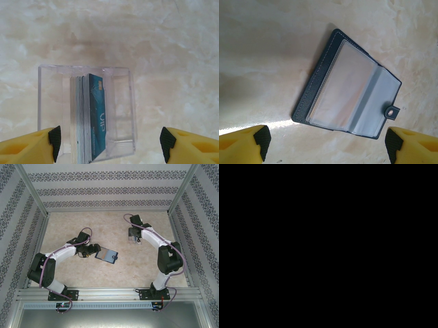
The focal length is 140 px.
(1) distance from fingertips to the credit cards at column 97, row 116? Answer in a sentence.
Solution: Measured at the fingertips, my distance to the credit cards at column 97, row 116 is 0.054 m.
